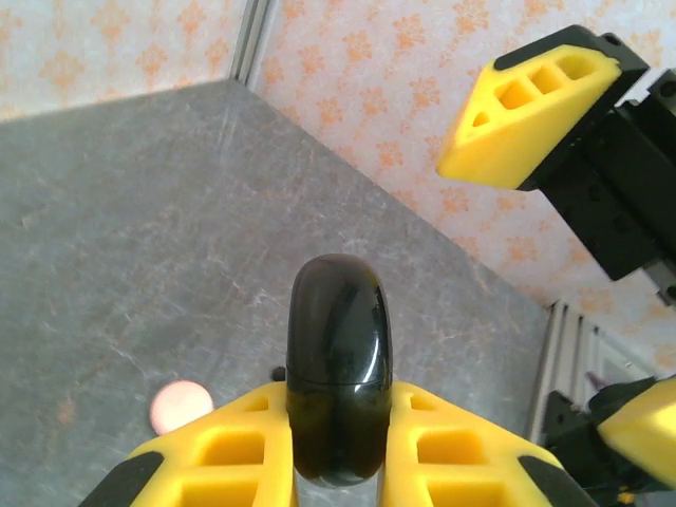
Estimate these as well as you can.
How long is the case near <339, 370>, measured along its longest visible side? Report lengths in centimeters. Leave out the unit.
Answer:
4.4
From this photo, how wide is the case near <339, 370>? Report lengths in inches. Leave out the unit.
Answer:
0.8
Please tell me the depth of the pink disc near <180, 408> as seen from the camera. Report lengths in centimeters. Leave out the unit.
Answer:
33.2
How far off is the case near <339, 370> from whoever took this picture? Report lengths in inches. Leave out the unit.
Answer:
2.8
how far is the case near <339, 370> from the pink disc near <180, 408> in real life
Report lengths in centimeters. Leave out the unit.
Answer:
30.8
